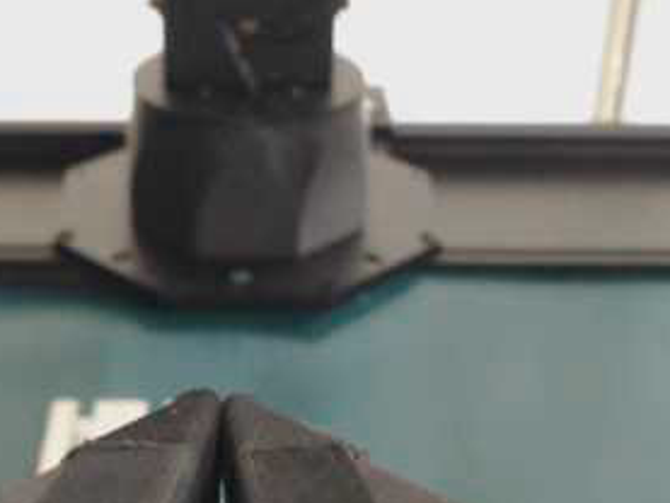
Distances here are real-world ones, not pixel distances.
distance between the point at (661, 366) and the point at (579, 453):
9.4 cm
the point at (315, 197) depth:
76.8 cm
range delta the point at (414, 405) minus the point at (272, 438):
56.1 cm
